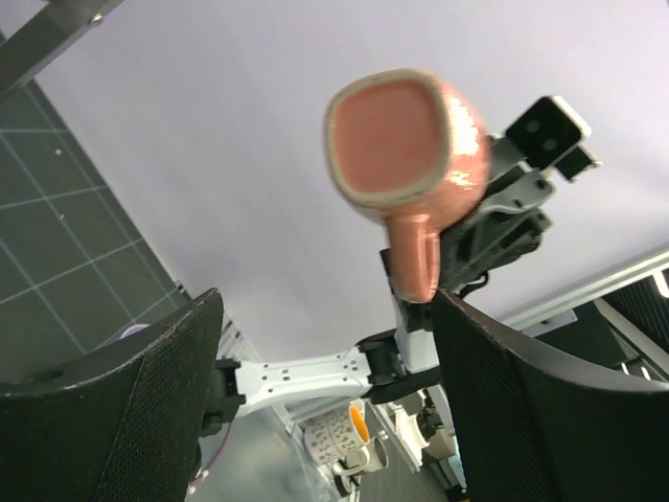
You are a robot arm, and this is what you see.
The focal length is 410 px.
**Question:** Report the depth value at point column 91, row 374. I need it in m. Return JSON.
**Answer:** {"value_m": 0.077}

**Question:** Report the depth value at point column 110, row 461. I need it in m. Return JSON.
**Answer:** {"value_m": 0.070}

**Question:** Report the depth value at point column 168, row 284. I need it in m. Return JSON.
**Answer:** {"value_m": 0.742}

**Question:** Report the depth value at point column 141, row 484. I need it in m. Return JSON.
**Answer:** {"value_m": 0.082}

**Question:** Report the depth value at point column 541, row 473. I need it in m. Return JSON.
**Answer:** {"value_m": 0.071}

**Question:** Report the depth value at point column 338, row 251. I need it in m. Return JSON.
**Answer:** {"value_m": 0.775}

